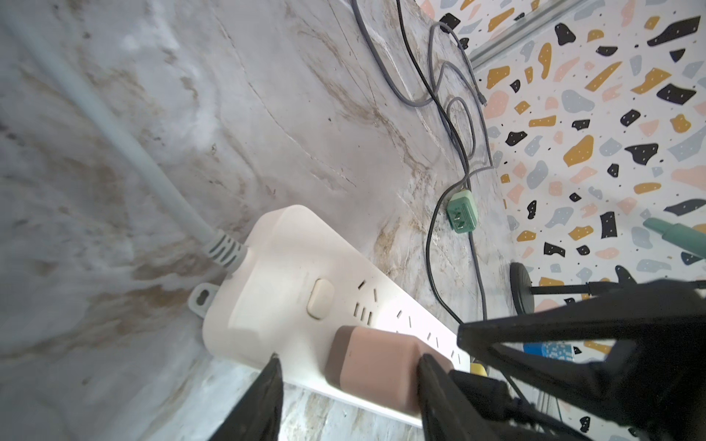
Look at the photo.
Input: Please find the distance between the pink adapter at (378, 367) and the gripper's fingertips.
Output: Roughly 0.013 m.
